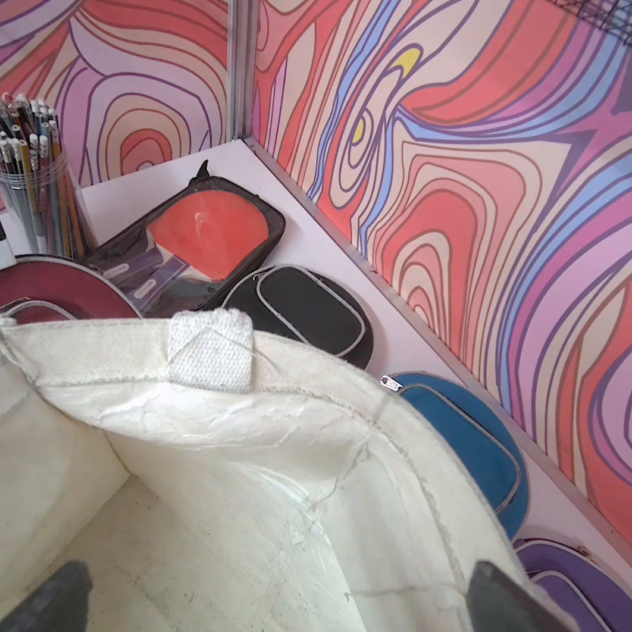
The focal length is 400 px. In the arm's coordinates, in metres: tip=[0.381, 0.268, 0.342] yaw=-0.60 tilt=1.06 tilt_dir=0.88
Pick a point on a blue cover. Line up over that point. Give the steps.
Blue cover: pixel (490, 467)
Spot straight below the gripper: (224, 624)
Error right in the image ≈ 0.271 m
Error up in the image ≈ 0.135 m
Image right, in the arm's axes = (cos(yaw), sin(yaw)) = (cos(-0.60), sin(-0.60)) = (0.825, -0.565)
Image up, in the arm's axes = (-sin(yaw), cos(yaw)) = (0.565, 0.825)
Move = error right × image right + error up × image up = 0.271 × (0.825, -0.565) + 0.135 × (0.565, 0.825) = (0.300, -0.042) m
New position = tip + move = (0.381, 0.268) + (0.300, -0.042) = (0.681, 0.226) m
Length of the move = √(0.300² + (-0.042)²) = 0.303 m
Lined up before the move (within 0.02 m)? 0.303 ≥ 0.02, so no
